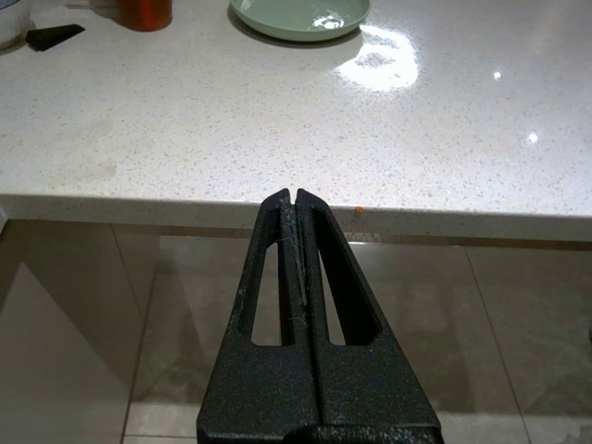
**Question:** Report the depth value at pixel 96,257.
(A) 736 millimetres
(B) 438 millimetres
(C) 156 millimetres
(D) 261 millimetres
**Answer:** A

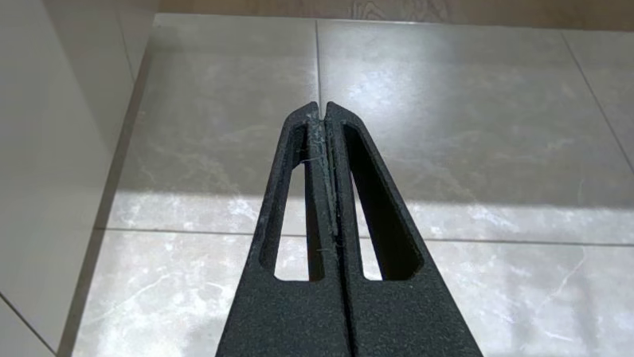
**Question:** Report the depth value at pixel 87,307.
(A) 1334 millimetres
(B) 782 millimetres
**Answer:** B

